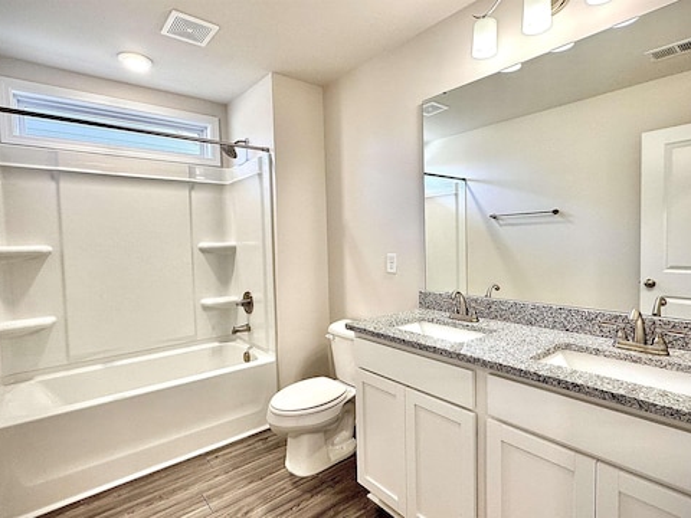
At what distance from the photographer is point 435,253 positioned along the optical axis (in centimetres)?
202

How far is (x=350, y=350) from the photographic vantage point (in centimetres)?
231

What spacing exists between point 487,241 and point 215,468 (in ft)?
6.52

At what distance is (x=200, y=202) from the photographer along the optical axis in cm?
307

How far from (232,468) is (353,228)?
1.64 metres

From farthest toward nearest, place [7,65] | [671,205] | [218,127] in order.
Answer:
1. [218,127]
2. [7,65]
3. [671,205]

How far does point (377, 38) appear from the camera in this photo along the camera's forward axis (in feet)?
6.86

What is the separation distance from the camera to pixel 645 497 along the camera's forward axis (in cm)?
87

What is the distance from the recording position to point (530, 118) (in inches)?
64.0

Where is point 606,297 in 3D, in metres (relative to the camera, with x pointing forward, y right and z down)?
(1.41, 1.03, 0.15)

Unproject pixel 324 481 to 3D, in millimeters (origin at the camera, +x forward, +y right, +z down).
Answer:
(1981, -110, 1202)

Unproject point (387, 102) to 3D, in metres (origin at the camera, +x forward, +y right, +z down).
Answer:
(2.24, 0.26, -0.96)

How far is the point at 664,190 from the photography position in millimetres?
1249

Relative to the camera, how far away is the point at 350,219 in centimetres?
256

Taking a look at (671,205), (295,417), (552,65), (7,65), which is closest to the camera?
(671,205)

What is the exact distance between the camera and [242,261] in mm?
2984

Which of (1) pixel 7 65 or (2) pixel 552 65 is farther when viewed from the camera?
(1) pixel 7 65

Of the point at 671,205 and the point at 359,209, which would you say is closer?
the point at 671,205

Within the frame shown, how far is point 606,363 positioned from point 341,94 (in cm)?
223

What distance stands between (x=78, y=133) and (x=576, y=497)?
333 centimetres

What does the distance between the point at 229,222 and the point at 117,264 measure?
87 cm

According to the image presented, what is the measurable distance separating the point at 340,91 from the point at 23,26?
5.77ft

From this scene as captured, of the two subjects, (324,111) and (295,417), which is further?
(324,111)
